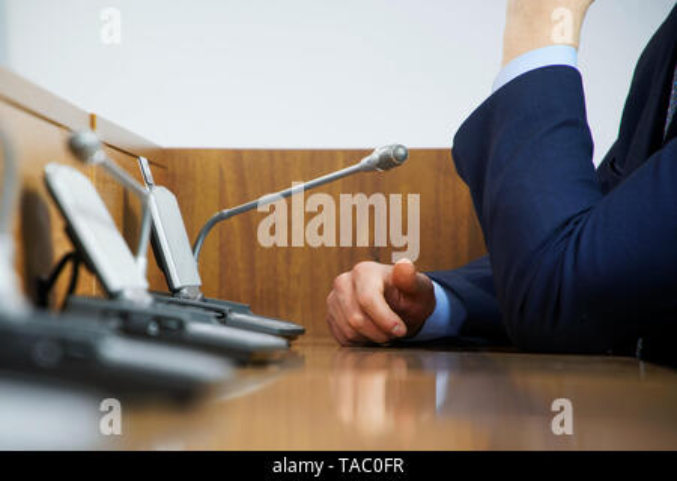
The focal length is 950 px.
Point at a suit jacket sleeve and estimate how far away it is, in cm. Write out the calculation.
Pixel: (476, 299)
Endpoints: (461, 268), (495, 343)
Apparent size = √((495 - 461)² + (343 - 268)²) = 82 px
Actual size ≈ 9.0 cm
Distance from the camera = focal length × actual size / apparent size = 950 × 9.0 / 82 = 104.3 cm
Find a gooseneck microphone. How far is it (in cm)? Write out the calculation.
Pixel: (363, 166)
Endpoints: (193, 245), (405, 148)
Apparent size = √((405 - 193)² + (245 - 148)²) = 233 px
Actual size ≈ 23.4 cm
Distance from the camera = focal length × actual size / apparent size = 950 × 23.4 / 233 = 95.4 cm
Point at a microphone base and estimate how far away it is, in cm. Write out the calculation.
Pixel: (179, 328)
Endpoints: (66, 302), (285, 350)
Apparent size = √((285 - 66)² + (350 - 302)²) = 224 px
Actual size ≈ 15.4 cm
Distance from the camera = focal length × actual size / apparent size = 950 × 15.4 / 224 = 65.3 cm
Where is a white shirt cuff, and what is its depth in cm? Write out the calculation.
Pixel: (536, 62)
Endpoints: (494, 81), (575, 48)
Apparent size = √((575 - 494)² + (81 - 48)²) = 87 px
Actual size ≈ 8.1 cm
Distance from the camera = focal length × actual size / apparent size = 950 × 8.1 / 87 = 88.4 cm
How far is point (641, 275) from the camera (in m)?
0.776
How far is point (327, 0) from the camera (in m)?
1.473
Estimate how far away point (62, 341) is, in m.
0.541
